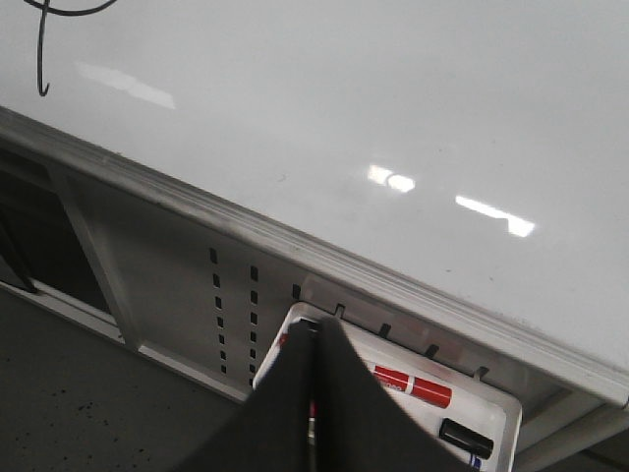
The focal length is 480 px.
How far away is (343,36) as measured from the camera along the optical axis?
0.853 feet

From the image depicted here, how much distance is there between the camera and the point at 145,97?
0.290 metres

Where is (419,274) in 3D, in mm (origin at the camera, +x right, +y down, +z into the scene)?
(56, 27, 267)

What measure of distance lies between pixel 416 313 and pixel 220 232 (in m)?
0.123

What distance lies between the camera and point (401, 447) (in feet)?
0.217

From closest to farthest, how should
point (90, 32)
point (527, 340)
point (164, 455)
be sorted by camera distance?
point (527, 340)
point (90, 32)
point (164, 455)

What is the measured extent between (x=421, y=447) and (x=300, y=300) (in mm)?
352

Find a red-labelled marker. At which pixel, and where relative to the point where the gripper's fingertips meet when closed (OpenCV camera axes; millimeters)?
(413, 386), offset (77, 100, 278)

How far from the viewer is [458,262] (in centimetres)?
26.1

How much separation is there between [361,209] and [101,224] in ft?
0.968

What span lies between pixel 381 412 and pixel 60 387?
115.8 cm

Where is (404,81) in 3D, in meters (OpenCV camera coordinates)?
(0.046, -0.077, 0.256)

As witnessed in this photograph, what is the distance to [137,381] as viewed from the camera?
1.066 meters

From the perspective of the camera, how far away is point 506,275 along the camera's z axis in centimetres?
25.6

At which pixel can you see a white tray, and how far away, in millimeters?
(491, 403), 401 millimeters

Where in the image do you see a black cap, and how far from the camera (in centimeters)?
(467, 437), 38.3 centimeters

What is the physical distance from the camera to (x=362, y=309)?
0.376 meters

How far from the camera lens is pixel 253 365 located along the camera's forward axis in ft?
1.891

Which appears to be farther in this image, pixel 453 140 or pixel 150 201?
pixel 150 201

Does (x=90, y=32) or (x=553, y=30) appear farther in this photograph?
(x=90, y=32)
